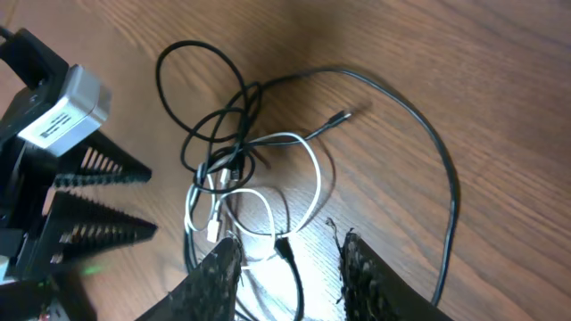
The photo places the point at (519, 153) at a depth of 23 cm.
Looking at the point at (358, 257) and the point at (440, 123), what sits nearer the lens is the point at (358, 257).
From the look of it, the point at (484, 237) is 24 cm from the camera.
